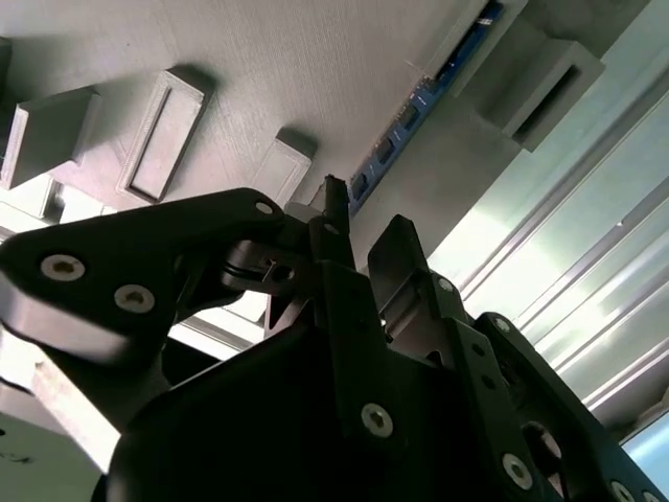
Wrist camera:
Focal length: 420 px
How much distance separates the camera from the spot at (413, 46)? 15.5 centimeters.
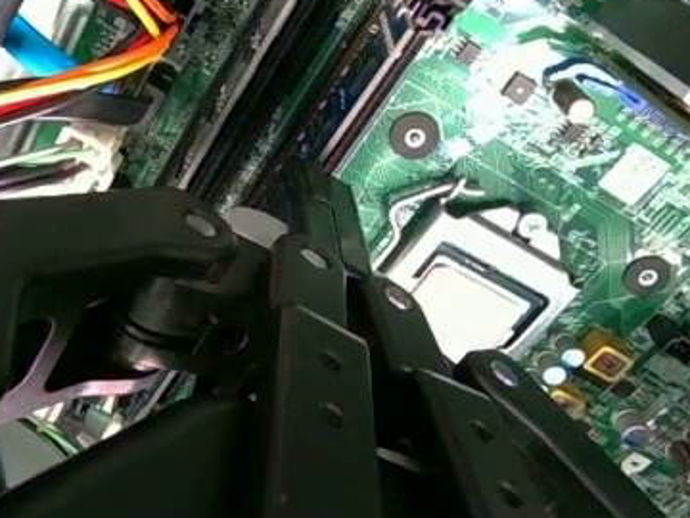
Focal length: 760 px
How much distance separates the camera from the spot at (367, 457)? 8.2 centimeters.
